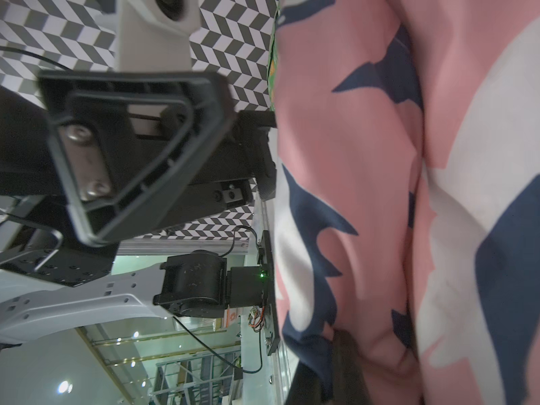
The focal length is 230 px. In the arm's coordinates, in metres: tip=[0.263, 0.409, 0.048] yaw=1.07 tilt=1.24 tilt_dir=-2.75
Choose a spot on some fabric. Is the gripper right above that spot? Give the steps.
Fabric: pixel (464, 174)
Spot straight below the gripper: (311, 337)
Error right in the image ~ 0.047 m
Error up in the image ~ 0.055 m
Image right, in the arm's axes = (cos(yaw), sin(yaw)) = (cos(1.07), sin(1.07)) = (0.480, 0.877)
Image up, in the arm's axes = (-sin(yaw), cos(yaw)) = (-0.877, 0.480)
Move = error right * image right + error up * image up = 0.047 * (0.480, 0.877) + 0.055 * (-0.877, 0.480) = (-0.026, 0.068) m
New position = tip + move = (0.263, 0.409) + (-0.026, 0.068) = (0.237, 0.477) m
Distance to move = sqrt((-0.026)**2 + 0.068**2) = 0.073 m
Lined up (within 0.02 m)? 0.073 >= 0.02, so no
